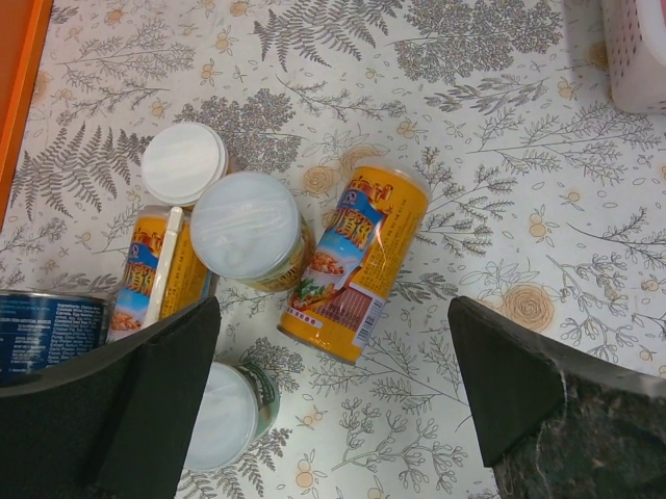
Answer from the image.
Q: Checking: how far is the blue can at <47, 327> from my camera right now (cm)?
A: Approximately 28.4cm.
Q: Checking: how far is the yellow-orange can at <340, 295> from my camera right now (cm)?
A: Approximately 27.6cm.
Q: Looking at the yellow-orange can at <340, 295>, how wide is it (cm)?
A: Approximately 5.9cm.
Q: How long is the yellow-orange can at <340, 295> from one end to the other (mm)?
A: Approximately 137mm.
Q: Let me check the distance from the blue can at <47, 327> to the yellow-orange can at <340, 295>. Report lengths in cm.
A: Approximately 20.8cm.
